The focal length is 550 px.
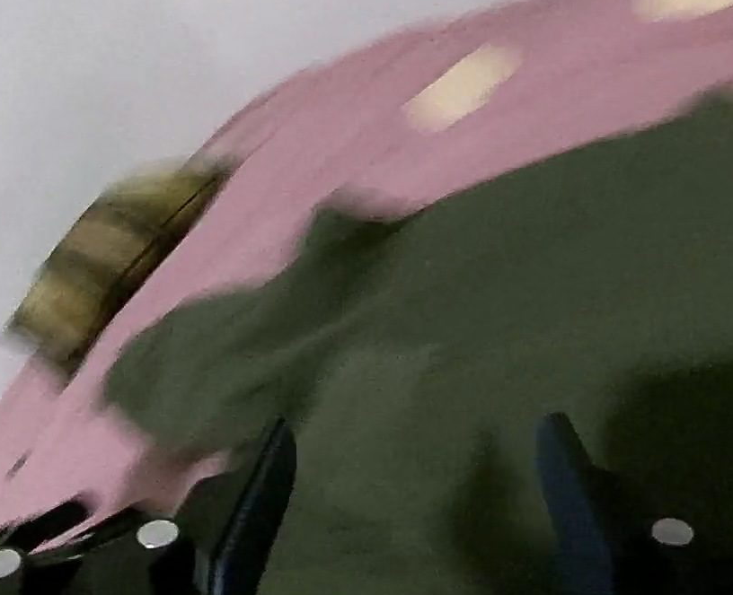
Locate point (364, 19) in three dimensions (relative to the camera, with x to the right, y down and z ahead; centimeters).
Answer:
(-1.4, -52.0, 95.6)

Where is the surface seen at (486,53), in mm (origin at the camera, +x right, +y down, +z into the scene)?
(123, -260, 543)

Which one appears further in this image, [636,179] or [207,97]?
[207,97]

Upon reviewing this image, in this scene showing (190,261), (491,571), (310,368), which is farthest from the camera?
(190,261)

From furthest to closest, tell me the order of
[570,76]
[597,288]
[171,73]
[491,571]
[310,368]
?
[171,73] → [570,76] → [310,368] → [597,288] → [491,571]

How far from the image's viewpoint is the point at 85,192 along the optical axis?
107.0 centimetres

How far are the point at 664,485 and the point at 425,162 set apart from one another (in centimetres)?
36.0

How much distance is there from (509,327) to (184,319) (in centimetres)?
35.7

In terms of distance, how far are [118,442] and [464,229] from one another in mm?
365

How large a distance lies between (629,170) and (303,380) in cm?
23.2

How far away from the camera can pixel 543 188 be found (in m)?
0.343

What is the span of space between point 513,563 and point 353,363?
0.536 ft

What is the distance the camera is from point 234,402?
1.096 feet

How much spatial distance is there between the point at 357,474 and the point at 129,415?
0.285 m

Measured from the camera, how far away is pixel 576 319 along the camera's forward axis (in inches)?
10.37

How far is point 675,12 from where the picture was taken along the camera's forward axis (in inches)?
15.43

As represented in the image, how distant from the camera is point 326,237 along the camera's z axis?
378mm

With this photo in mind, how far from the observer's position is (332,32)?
3.356 feet

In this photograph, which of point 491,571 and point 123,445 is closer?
point 491,571

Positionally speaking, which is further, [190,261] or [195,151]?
[195,151]

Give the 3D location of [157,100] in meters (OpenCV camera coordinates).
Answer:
(-0.482, -0.439, 1.150)

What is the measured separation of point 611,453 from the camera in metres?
0.205

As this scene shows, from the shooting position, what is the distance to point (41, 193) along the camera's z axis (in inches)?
39.43
